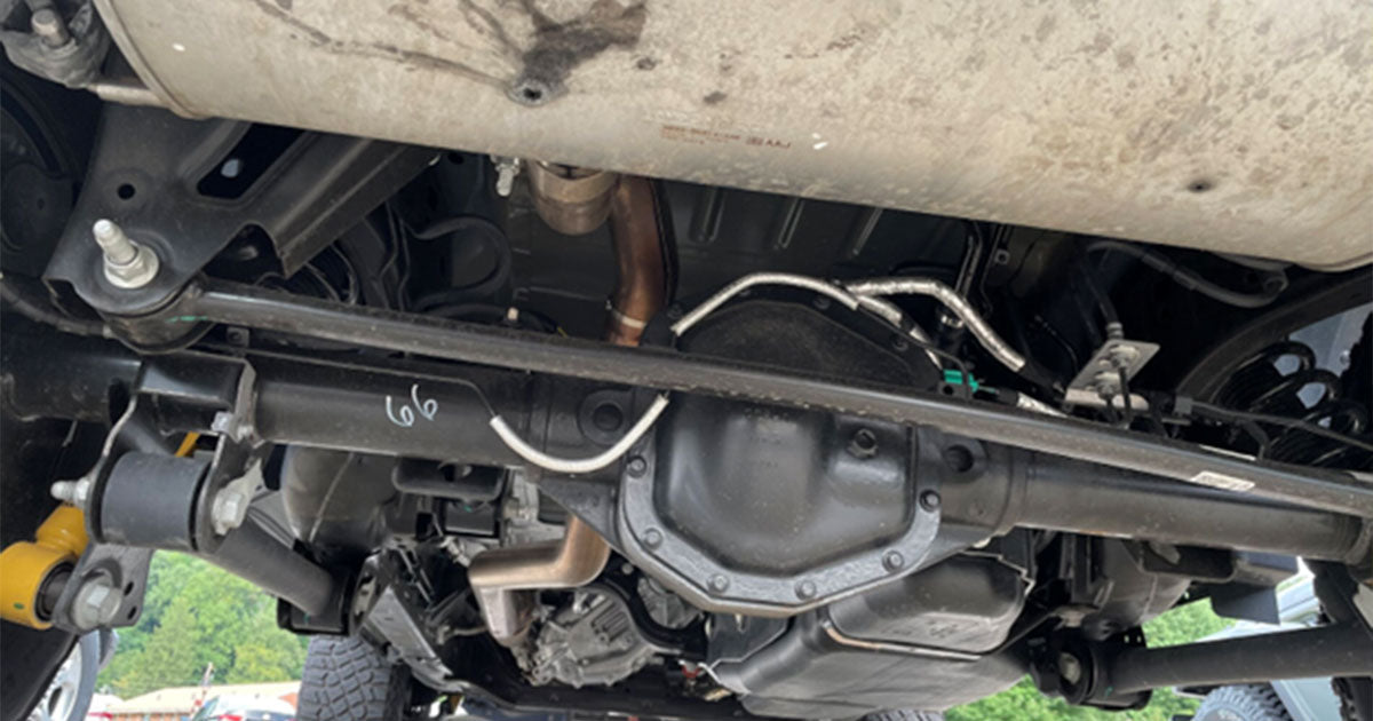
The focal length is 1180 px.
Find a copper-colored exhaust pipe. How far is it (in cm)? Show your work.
Position in the image: (578, 538)
Endpoints: (513, 646), (652, 188)
Apparent span = sqrt((652 - 513)**2 + (646 - 188)**2) = 479 px
Actual span ~ 54.0 cm
Distance from the camera = focal length * actual span / apparent span = 1180 * 54.0 / 479 = 133.0 cm
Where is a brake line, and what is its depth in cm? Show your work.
Position in the image: (819, 286)
Endpoints: (502, 438), (955, 294)
Apparent span = sqrt((955 - 502)**2 + (438 - 294)**2) = 475 px
Actual span ~ 44.1 cm
Distance from the camera = focal length * actual span / apparent span = 1180 * 44.1 / 475 = 109.6 cm
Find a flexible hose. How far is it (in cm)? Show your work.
Position in the image: (1193, 276)
Endpoints: (1087, 246), (1276, 298)
Apparent span = sqrt((1276 - 1087)**2 + (298 - 246)**2) = 196 px
Actual span ~ 18.3 cm
Distance from the camera = focal length * actual span / apparent span = 1180 * 18.3 / 196 = 110.2 cm
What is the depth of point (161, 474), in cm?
97.6
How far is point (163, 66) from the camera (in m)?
0.786
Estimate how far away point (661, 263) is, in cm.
113.6
